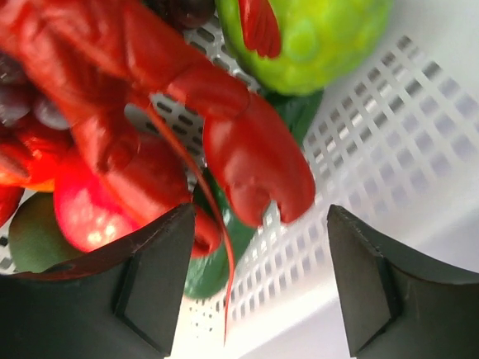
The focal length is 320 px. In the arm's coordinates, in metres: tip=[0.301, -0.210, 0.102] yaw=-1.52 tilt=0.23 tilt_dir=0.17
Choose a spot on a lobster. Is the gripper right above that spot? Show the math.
Lobster: pixel (92, 47)
Where the gripper would land: (260, 198)
Error right in the image: about -0.049 m
Error up in the image: about 0.077 m
Image right, in the arm's axes = (cos(yaw), sin(yaw)) = (cos(-1.52), sin(-1.52)) = (0.051, -0.999)
Image up, in the arm's axes = (-sin(yaw), cos(yaw)) = (0.999, 0.051)
Move = error right * image right + error up * image up = -0.049 * (0.051, -0.999) + 0.077 * (0.999, 0.051) = (0.074, 0.053) m
Goal = tip + move = (0.301, -0.210) + (0.074, 0.053) = (0.375, -0.157) m
Length of the move = sqrt(0.074^2 + 0.053^2) = 0.091 m
Lined up (within 0.02 m)? 0.091 >= 0.02, so no
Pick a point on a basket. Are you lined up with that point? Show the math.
Basket: pixel (415, 144)
Where the gripper would land: (260, 198)
Error right in the image: about 0.070 m
Error up in the image: about 0.029 m
Image right, in the arm's axes = (cos(yaw), sin(yaw)) = (cos(-1.52), sin(-1.52)) = (0.051, -0.999)
Image up, in the arm's axes = (-sin(yaw), cos(yaw)) = (0.999, 0.051)
Move = error right * image right + error up * image up = 0.070 * (0.051, -0.999) + 0.029 * (0.999, 0.051) = (0.033, -0.068) m
Goal = tip + move = (0.301, -0.210) + (0.033, -0.068) = (0.334, -0.278) m
Length of the move = sqrt(0.033^2 + (-0.068)^2) = 0.076 m
Lined up (within 0.02 m)? 0.076 >= 0.02, so no
